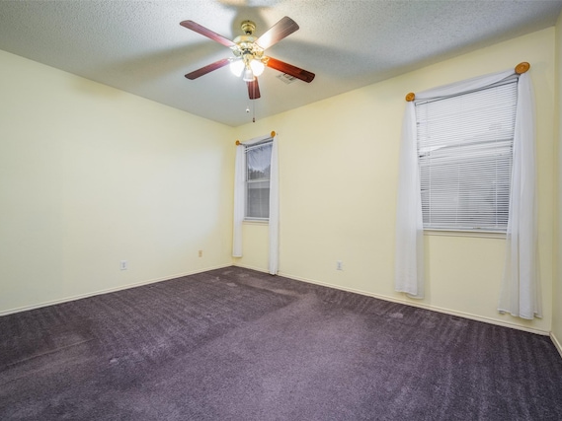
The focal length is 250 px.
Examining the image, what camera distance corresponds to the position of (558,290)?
6.18 ft

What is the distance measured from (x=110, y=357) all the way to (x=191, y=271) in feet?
7.15

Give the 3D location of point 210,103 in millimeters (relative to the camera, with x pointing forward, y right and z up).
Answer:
(3446, -991, 1515)

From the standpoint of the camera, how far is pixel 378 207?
114 inches

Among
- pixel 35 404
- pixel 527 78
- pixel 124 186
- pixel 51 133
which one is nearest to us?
pixel 35 404

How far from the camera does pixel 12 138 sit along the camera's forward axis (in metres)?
2.37

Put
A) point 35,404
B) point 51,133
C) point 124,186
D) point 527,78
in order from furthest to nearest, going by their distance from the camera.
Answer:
point 124,186 > point 51,133 > point 527,78 > point 35,404

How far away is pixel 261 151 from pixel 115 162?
2.15 metres

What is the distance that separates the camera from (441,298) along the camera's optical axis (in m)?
2.53

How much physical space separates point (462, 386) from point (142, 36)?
3.49m

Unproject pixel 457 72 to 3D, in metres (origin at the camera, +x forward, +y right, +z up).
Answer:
(2.45, 1.72, 1.35)

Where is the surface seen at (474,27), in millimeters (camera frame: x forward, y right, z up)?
(2045, 1573, 1496)

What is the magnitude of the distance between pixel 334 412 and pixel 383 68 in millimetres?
3014

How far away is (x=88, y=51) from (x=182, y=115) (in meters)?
1.48

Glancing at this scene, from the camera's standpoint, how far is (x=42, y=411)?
1.24 m

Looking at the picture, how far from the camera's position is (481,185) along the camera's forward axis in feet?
7.74

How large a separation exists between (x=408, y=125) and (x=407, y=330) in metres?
2.01

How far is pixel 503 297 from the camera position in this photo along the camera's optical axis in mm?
2196

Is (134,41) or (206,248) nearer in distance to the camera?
(134,41)

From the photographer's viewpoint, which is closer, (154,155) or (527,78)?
(527,78)

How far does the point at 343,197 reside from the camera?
3.19 m

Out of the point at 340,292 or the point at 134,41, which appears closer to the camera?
the point at 134,41

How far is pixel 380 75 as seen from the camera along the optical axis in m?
2.78
